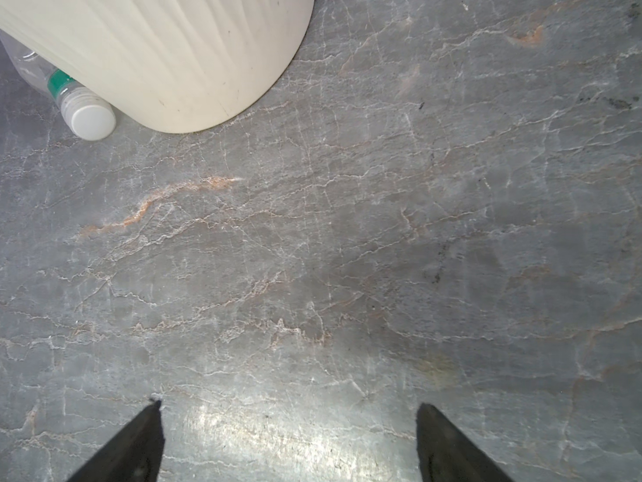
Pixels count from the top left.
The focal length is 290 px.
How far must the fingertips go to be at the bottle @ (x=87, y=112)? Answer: About 11.7 inches
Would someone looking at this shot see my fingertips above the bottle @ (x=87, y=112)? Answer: No
